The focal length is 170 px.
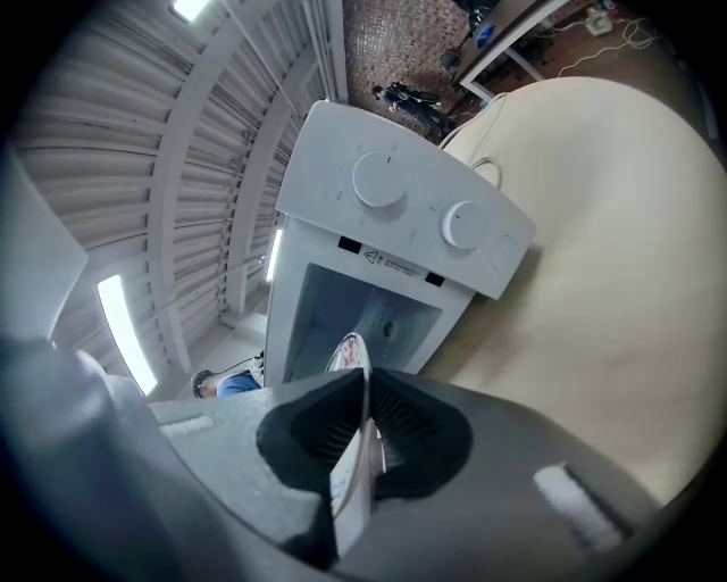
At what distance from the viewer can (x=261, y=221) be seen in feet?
10.67

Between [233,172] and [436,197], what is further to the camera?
[233,172]

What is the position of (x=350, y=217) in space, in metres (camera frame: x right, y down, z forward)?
(-0.013, -0.052, 0.122)

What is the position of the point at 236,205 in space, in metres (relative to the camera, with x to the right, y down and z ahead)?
(-2.121, -1.337, 2.233)

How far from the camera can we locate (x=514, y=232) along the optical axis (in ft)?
0.40

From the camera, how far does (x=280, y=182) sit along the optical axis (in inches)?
129.31

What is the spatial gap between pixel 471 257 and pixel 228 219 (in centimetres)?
328.8

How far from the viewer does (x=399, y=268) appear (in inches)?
6.10

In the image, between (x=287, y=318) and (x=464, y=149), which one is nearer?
(x=287, y=318)

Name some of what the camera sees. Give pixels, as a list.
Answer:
- plate [350, 355]

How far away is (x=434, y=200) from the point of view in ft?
0.37

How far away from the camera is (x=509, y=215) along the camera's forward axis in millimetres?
114

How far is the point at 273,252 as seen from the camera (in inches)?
127.47

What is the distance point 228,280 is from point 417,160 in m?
3.71

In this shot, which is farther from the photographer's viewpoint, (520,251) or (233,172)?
(233,172)

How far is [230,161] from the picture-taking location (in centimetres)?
166.7

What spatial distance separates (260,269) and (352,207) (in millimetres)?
4755

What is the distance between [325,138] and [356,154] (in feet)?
0.08
